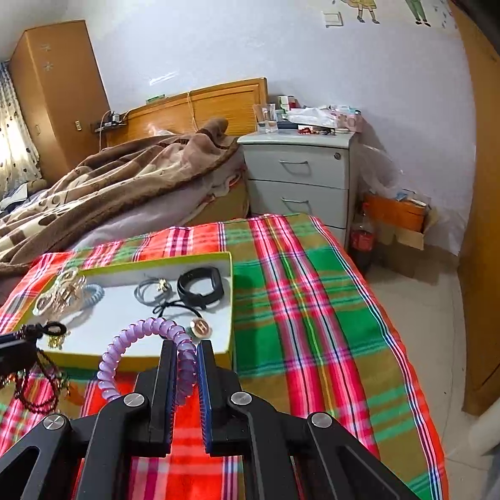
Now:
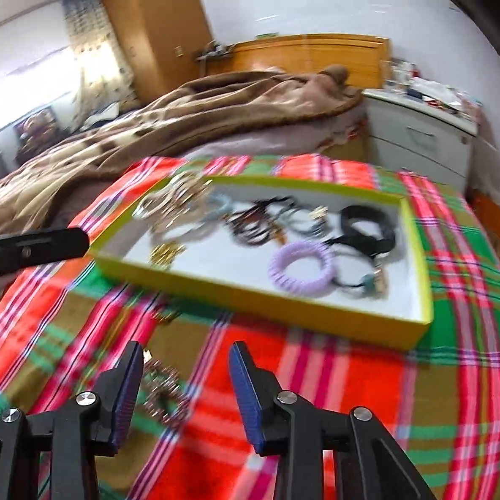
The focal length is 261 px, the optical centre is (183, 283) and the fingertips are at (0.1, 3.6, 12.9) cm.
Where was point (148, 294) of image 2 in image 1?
[49, 369]
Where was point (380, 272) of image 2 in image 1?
[197, 322]
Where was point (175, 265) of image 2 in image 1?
[65, 346]
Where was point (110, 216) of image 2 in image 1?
[21, 311]
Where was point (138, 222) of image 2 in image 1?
[37, 317]
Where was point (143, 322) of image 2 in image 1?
[48, 389]
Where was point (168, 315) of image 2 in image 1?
[62, 381]
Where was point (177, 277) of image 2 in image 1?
[67, 354]
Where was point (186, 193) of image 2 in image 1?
[65, 290]
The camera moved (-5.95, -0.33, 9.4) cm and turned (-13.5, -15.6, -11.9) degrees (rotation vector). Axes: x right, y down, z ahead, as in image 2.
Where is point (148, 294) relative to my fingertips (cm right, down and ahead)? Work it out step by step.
Same point in image 1: (49, 369)
Lens distortion: too large to triangulate
Estimated depth ≈ 21.8 cm
Right of the camera = (x − centre x) × depth ÷ focal length = (148 − 183) × 21.8 ÷ 261 = -2.9 cm
Down from the camera = (y − centre y) × depth ÷ focal length = (294 − 283) × 21.8 ÷ 261 = 0.9 cm
Offset = (right, down, depth) − fingertips = (-2.9, 0.9, 21.8) − (0.1, 3.6, 12.9) = (-3.0, -2.7, 8.9) cm
Would the fingertips close on that exact spot? no
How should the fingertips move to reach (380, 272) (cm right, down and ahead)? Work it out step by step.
Same point in image 1: (197, 322)
Lens distortion: too large to triangulate
Estimated depth ≈ 15.2 cm
Right of the camera ≈ 14.5 cm
Down from the camera ≈ -0.8 cm
Offset = (right, down, depth) − fingertips = (14.5, -0.8, 15.2) − (0.1, 3.6, 12.9) = (14.4, -4.4, 2.3) cm
Would the fingertips close on that exact spot? no
